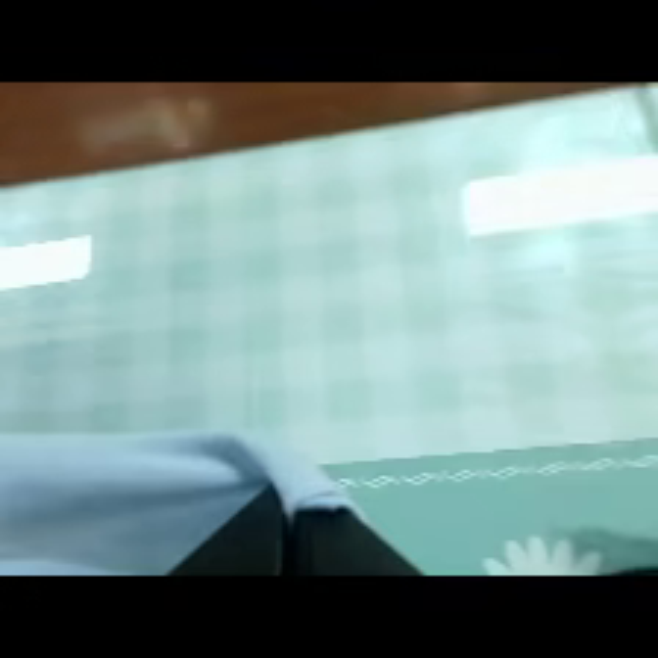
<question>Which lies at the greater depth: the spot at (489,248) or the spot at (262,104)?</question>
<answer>the spot at (262,104)</answer>
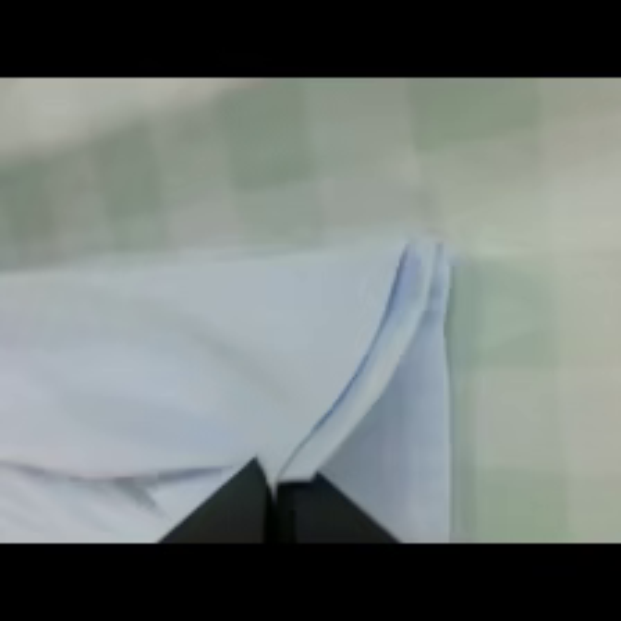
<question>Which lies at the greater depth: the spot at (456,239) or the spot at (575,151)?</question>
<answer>the spot at (456,239)</answer>
